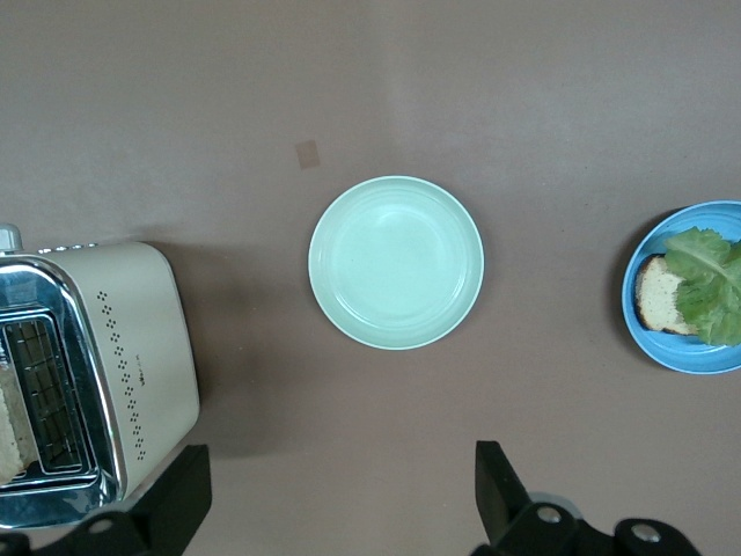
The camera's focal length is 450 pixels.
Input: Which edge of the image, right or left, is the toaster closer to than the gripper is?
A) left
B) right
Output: A) left
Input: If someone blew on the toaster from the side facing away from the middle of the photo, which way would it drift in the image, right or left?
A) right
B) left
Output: A) right
